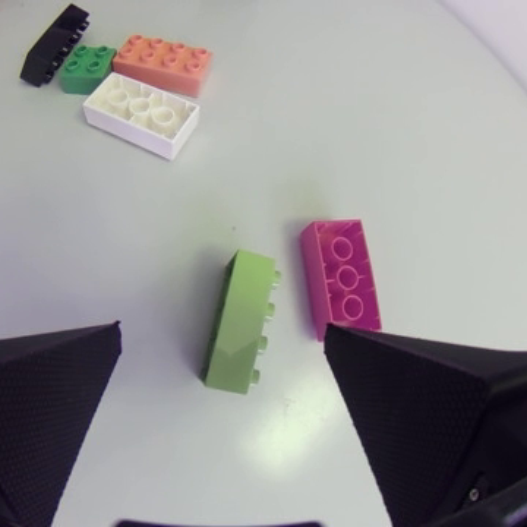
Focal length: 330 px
Turning the picture a quarter turn counterclockwise, is the small green brick at pixel (237, 341) then above or below the orange brick at pixel (157, 60)?
(A) above
(B) below
A
Which object has less sideways clearance from the picture's left border, the small green brick at pixel (237, 341) or the orange brick at pixel (157, 60)?
(A) the small green brick
(B) the orange brick
B
